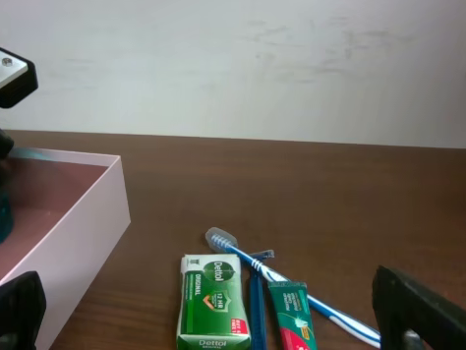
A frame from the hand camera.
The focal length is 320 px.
* **the blue-white toothbrush depth along approach from the fingertips:** 20.1 cm.
* **planar end effector move to the toothpaste tube located at (x=288, y=291):** Right 8.0 cm, then down 14.1 cm.
* **the green Dettol packet located at (x=213, y=328) offset from gripper (L/R):** Right 1.2 cm.
